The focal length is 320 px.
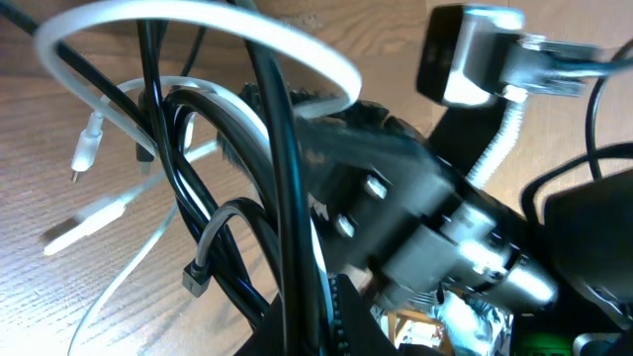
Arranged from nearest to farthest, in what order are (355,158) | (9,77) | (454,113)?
(355,158), (454,113), (9,77)

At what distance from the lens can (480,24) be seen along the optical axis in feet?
0.403

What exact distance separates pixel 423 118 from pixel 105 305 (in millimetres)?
723

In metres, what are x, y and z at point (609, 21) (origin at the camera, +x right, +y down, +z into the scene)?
(0.544, -0.294, 0.597)

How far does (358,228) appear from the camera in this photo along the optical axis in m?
0.129

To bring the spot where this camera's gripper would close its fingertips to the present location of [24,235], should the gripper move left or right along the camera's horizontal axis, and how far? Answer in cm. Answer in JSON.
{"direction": "left", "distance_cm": 17.2}

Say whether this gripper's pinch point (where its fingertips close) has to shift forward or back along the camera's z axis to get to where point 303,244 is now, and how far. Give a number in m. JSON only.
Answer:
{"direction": "back", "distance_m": 0.027}

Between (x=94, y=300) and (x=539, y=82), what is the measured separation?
0.938ft

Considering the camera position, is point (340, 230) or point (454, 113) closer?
point (340, 230)

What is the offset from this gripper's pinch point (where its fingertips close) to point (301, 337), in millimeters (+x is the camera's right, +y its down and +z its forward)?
(-3, -1, -29)

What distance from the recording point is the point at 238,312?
0.325 metres

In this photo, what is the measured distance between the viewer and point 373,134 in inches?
4.91

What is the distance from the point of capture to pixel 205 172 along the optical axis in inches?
11.22

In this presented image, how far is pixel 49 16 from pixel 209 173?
0.149 meters

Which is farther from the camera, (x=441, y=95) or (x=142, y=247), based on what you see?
(x=142, y=247)

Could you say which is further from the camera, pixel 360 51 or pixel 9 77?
pixel 360 51

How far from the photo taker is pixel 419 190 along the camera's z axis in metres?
0.121

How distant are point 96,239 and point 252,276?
6.26 inches

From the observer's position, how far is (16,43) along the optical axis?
18.0cm

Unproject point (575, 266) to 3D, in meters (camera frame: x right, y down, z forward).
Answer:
(0.114, 0.039, 0.141)

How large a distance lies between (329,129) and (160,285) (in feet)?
0.705

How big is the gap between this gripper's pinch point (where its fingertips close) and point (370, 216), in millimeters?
43

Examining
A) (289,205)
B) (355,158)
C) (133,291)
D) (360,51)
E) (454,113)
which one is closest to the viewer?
(289,205)

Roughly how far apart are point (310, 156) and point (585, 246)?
125 mm

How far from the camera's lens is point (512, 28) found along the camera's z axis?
12.3cm

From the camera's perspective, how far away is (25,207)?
0.186 metres

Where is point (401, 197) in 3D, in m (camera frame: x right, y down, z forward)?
(0.031, 0.007, 0.123)
